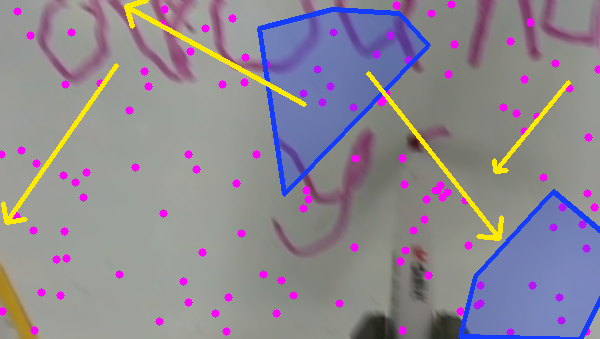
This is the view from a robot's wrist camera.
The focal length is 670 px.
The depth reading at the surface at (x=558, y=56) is 16.5 cm.
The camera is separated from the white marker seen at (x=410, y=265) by 14.6 cm.
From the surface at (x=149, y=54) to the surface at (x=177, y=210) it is 5.0 cm.
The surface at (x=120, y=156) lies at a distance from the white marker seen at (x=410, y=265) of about 9.7 cm.
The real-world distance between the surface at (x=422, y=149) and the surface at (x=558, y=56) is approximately 4.4 cm.
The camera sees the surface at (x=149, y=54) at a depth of 18.4 cm.
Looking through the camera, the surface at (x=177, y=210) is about 21.1 cm away.
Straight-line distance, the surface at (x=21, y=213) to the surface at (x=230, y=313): 7.2 cm.
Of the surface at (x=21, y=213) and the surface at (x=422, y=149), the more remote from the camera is the surface at (x=21, y=213).
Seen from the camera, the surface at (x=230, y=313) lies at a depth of 23.2 cm.
